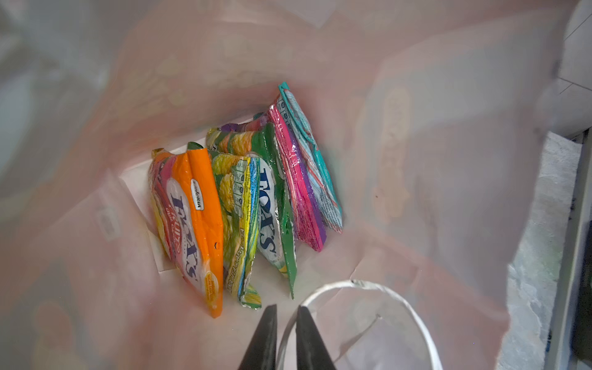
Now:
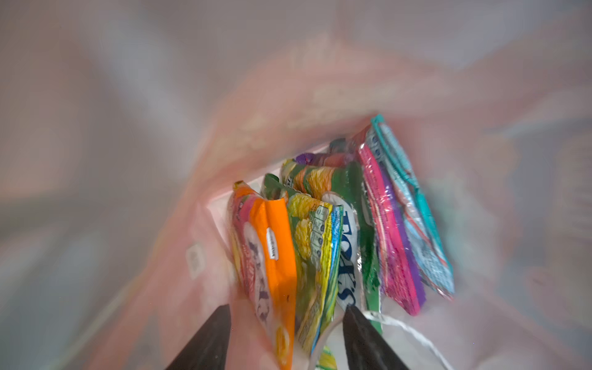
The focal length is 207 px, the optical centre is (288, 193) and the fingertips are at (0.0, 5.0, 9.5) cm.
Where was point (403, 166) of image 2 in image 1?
[304, 127]
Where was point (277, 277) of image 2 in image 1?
[204, 226]
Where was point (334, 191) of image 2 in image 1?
[254, 151]
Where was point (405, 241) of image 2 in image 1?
[309, 189]
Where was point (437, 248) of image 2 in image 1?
[330, 193]
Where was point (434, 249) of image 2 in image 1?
[328, 194]
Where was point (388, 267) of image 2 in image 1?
[298, 213]
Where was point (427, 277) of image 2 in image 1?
[325, 217]
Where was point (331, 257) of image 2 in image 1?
[251, 202]
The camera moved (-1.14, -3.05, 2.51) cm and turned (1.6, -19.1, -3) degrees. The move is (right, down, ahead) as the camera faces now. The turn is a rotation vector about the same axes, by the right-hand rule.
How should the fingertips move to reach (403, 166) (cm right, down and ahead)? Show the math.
In image 1: (304, 127)
Lens distortion: small, but non-square pixels can throw off triangulation
Depth by eye ≈ 16.7 cm
Right of the camera = (x - centre x) * depth / focal length = (403 - 288) * 16.7 / 207 = 9.3 cm
Down from the camera = (y - centre y) * depth / focal length = (166 - 193) * 16.7 / 207 = -2.2 cm
From the fingertips = (right, down, depth) - fingertips = (9.3, -2.2, 16.7) - (0.0, 5.0, 9.5) = (9.3, -7.2, 7.2) cm
Is that point where the fingertips would close? no
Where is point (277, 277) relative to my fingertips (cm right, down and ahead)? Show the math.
In image 1: (204, 226)
Lens distortion: small
With the camera's turn undone = (204, 226) rotated by (-1.6, 19.1, 3) degrees = (275, 227)
Parallax in y = 227 - 277 = -50 px
Pixels from centre = 227 - 193 = 34 px
Depth = (focal length * move down - pixels from centre * move ahead) / parallax = (207 * (-3.05) - 34 * 2.51) / (-50) = (-631.35 - 85.34) / (-50) = -716.69 / (-50) = 14.3 cm
Right of the camera ≈ -0.7 cm
Down from the camera ≈ 5.4 cm
From the fingertips = (right, down, depth) - fingertips = (-0.7, 5.4, 14.3) - (0.0, 5.0, 9.5) = (-0.7, 0.4, 4.8) cm
Is that point where the fingertips would close? no
